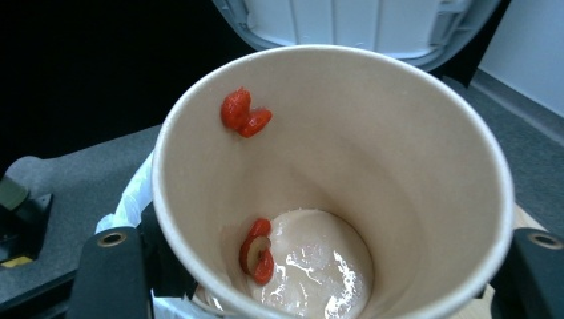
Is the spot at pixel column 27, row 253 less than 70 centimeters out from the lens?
no
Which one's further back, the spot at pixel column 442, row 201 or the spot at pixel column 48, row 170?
the spot at pixel column 48, row 170
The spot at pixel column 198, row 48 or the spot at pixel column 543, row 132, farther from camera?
the spot at pixel column 543, row 132
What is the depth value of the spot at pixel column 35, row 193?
about 143.0 centimeters
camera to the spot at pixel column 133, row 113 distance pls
about 111.1 centimeters
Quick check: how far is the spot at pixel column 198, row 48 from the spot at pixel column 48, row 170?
about 117.4 centimeters
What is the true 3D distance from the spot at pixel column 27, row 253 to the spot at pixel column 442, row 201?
about 157.0 centimeters
